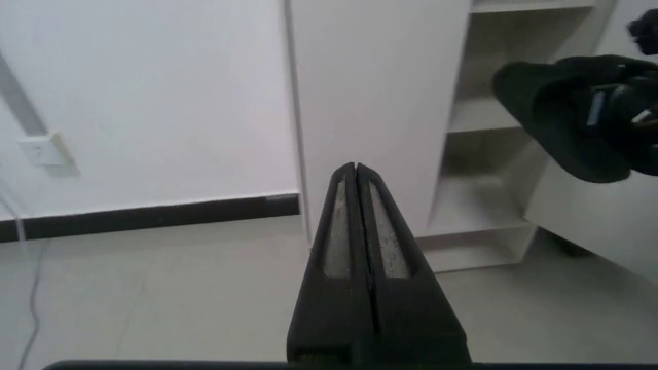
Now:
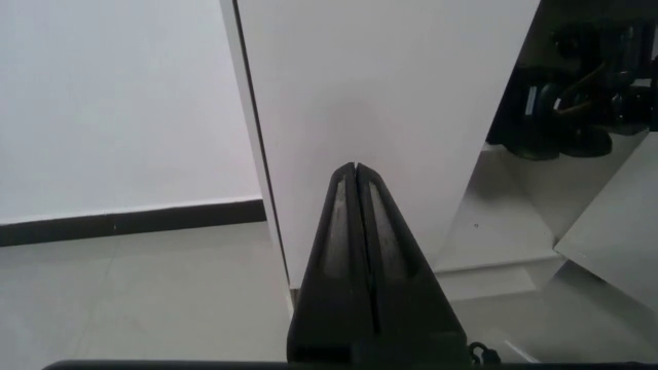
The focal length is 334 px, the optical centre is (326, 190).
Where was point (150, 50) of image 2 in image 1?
[207, 75]
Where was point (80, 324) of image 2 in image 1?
[134, 291]
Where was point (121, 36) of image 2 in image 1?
[188, 65]
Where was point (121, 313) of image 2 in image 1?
[167, 283]
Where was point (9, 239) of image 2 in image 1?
[76, 230]
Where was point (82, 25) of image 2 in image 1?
[163, 57]
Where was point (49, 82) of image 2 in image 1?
[133, 99]
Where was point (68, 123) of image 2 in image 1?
[140, 130]
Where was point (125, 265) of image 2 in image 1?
[169, 249]
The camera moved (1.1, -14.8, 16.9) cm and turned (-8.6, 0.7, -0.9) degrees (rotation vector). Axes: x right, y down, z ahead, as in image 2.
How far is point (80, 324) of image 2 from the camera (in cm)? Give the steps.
In image 1: (134, 291)
Lens distortion: small
Without the rotation = (134, 291) rotated by (8.6, -0.7, 0.9) degrees = (134, 236)
Parallax in y = 236 - 324 = -88 px
Pixels from centre = 236 - 190 = 46 px
Depth = (focal length * move down - pixels from centre * move ahead) / parallax = (334 * (-14.8) - 46 * 16.9) / (-88) = (-4943.2 - 777.4) / (-88) = -5720.6 / (-88) = 65.0 cm
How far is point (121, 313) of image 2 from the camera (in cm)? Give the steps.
In image 1: (167, 283)
Lens distortion: small
Without the rotation = (167, 283) rotated by (8.6, -0.7, 0.9) degrees = (166, 229)
Parallax in y = 229 - 313 = -84 px
Pixels from centre = 229 - 190 = 39 px
Depth = (focal length * move down - pixels from centre * move ahead) / parallax = (334 * (-14.8) - 39 * 16.9) / (-84) = (-4943.2 - 659.1) / (-84) = -5602.3 / (-84) = 66.7 cm
